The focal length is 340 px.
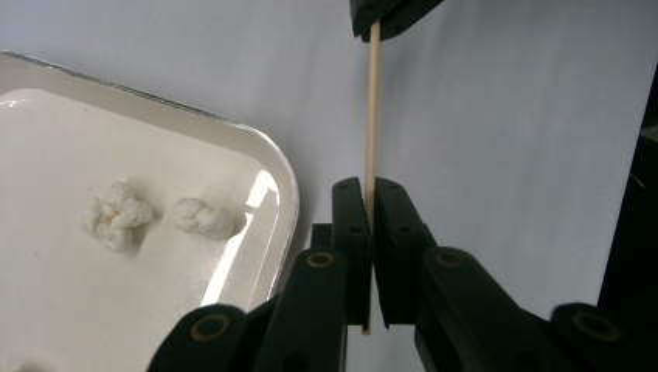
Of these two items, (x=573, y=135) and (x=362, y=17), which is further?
(x=573, y=135)

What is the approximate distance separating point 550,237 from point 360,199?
9.6cm

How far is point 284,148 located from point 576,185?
0.124 metres

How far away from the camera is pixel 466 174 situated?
0.463 feet

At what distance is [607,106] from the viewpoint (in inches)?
5.66

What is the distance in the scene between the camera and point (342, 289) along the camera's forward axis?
0.200 ft

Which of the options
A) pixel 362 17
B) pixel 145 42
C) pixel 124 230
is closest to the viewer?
pixel 362 17

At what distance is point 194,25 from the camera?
0.148m

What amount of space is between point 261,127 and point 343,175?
0.133ft

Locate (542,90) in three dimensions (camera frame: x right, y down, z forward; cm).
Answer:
(9.2, -4.1, 14.5)

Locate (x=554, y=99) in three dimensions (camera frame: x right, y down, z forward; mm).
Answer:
(97, -37, 144)

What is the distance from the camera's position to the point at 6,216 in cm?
13.7

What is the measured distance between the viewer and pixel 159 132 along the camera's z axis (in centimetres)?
14.0

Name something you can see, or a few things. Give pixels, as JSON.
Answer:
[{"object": "thin wooden stick", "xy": [371, 117]}]

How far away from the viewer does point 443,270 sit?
65 mm

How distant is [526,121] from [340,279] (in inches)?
4.86

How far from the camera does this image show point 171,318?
133 millimetres
